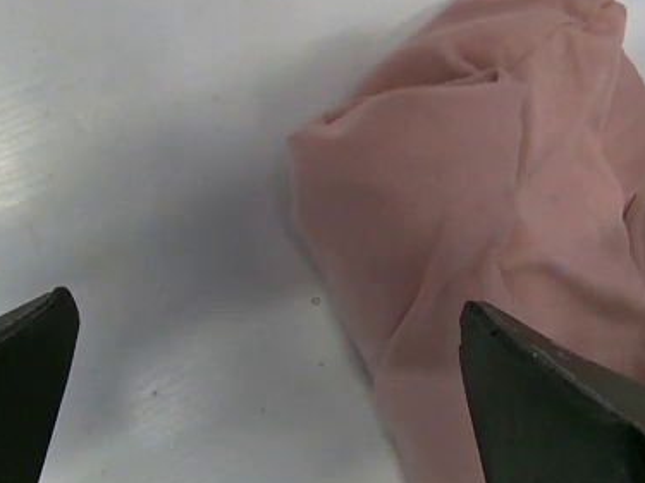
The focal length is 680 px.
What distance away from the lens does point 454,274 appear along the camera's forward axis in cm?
20.7

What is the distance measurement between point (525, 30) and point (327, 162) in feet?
0.304

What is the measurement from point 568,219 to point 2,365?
8.30 inches

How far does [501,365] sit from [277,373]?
121 mm

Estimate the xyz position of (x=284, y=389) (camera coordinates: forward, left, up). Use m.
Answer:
(0.232, 0.013, -0.051)

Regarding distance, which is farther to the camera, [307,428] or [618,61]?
[618,61]

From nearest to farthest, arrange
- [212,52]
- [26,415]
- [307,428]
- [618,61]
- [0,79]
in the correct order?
[26,415] → [0,79] → [212,52] → [307,428] → [618,61]

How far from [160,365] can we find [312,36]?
0.119 metres

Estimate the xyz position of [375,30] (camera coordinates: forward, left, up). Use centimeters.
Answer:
(23.2, -1.8, 7.3)

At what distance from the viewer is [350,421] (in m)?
0.242

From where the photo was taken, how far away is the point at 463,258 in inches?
8.18

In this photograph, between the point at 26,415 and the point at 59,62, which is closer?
the point at 26,415

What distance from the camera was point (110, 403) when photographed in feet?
0.696

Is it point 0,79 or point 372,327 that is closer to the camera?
point 0,79

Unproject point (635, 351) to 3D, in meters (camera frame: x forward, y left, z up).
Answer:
(0.275, -0.125, -0.044)

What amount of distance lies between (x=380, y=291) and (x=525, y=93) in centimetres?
8.9

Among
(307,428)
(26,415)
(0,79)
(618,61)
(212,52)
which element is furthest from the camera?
(618,61)

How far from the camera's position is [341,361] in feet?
0.783

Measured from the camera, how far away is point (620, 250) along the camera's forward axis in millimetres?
270

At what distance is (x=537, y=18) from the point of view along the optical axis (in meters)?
0.239

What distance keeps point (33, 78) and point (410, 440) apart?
16.5cm

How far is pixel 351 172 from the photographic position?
20.0 centimetres

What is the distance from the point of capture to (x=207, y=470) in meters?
0.225
